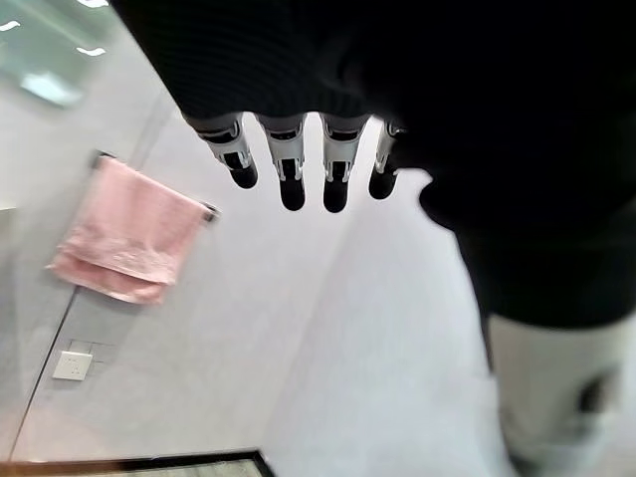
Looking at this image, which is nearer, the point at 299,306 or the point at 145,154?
the point at 145,154

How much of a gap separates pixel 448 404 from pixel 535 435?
0.710 meters

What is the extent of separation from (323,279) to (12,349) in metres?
0.746

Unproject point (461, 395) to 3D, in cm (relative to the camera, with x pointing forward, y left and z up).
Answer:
(68.3, -32.5, -35.7)

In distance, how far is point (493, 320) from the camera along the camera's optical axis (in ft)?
0.293

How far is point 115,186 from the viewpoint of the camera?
644 millimetres

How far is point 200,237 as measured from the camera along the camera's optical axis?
792 mm

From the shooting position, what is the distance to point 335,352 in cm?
92.4

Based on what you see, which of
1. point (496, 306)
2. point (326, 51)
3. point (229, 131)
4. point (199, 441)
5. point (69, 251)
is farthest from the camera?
point (199, 441)

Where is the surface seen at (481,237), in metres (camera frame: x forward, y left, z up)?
(0.073, -0.038, 0.000)

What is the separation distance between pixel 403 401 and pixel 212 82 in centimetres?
85.3

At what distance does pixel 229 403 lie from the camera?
3.040 feet

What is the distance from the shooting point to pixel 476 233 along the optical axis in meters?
0.071

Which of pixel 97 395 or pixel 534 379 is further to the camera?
pixel 97 395

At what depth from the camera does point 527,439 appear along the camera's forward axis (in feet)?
0.340

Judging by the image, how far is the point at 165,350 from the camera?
2.650 ft

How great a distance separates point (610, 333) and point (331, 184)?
127 millimetres
